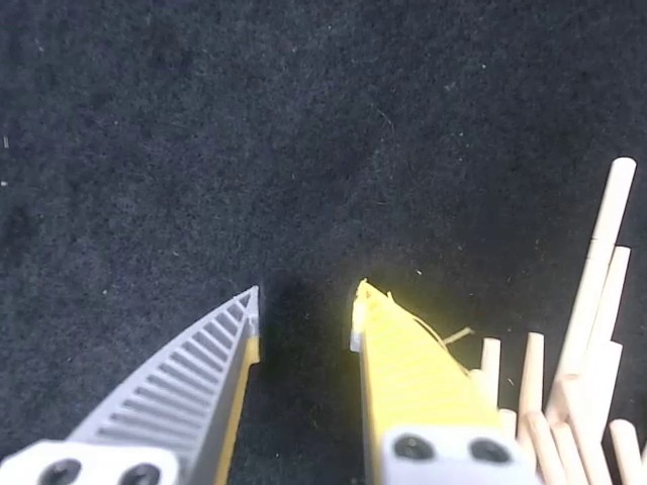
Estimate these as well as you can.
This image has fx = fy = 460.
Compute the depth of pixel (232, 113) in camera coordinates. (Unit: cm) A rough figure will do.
~14 centimetres
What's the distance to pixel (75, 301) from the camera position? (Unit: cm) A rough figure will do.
~14 centimetres
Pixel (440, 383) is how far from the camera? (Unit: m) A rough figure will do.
~0.09 metres
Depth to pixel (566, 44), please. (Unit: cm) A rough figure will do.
~14 centimetres
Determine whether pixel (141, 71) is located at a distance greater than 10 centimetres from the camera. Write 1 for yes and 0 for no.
1
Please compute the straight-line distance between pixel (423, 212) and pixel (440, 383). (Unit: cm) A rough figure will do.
~6 centimetres
